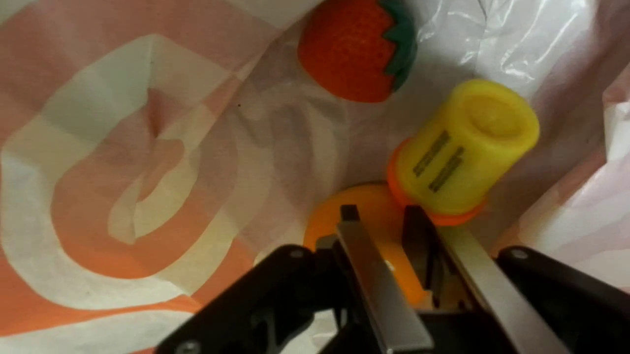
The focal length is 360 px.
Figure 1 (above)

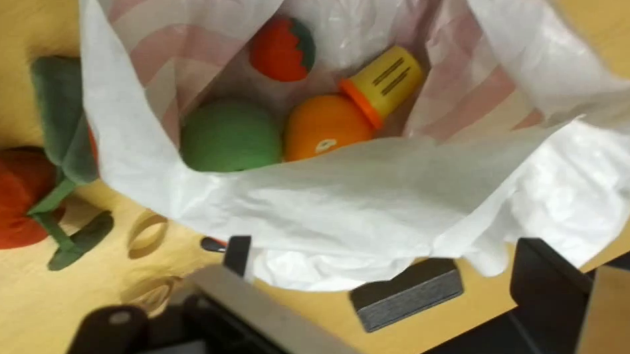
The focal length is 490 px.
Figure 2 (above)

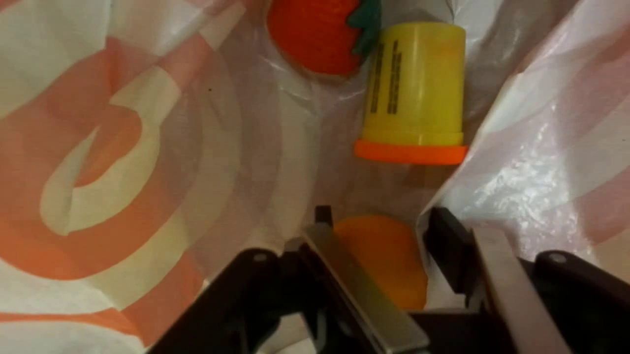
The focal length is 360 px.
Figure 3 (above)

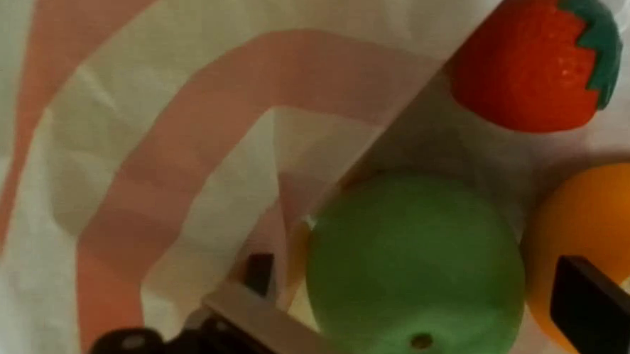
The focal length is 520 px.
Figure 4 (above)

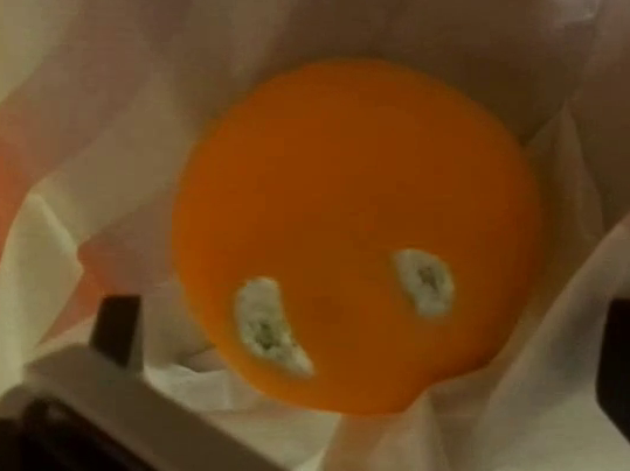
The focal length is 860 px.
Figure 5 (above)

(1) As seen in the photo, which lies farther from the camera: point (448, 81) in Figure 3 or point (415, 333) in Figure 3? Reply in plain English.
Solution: Looks like point (448, 81) in Figure 3.
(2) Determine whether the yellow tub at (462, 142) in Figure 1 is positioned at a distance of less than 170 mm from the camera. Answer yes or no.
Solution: Yes.
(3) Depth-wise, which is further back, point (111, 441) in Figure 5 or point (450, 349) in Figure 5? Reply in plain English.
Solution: It would be point (450, 349) in Figure 5.
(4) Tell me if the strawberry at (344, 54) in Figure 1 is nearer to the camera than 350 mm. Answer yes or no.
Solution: Yes.
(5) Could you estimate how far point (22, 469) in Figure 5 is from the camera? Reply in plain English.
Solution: 106 mm from the camera.
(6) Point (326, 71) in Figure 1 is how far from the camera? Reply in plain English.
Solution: That's 155 mm.
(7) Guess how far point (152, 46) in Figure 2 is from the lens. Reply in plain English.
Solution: Estimated at 333 mm.
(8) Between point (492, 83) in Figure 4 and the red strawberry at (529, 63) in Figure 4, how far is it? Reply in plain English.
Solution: I get 13 mm.
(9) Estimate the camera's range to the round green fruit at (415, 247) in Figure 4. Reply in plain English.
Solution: Approximately 171 mm.
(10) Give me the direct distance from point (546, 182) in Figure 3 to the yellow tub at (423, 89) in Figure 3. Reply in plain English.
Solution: Around 79 mm.
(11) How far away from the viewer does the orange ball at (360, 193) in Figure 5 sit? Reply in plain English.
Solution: Maybe 170 mm.
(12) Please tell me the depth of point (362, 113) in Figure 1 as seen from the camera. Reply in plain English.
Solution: 193 mm.
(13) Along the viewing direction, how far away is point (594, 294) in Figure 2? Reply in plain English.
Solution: Close to 113 mm.
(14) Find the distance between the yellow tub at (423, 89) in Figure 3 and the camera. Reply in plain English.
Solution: Around 142 mm.
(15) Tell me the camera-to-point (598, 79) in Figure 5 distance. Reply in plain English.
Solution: The depth is 193 mm.
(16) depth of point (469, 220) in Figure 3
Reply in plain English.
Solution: That's 168 mm.
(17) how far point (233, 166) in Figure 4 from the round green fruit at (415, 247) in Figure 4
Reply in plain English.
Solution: Straight line: 68 mm.
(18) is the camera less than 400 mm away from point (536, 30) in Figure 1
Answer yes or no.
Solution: Yes.
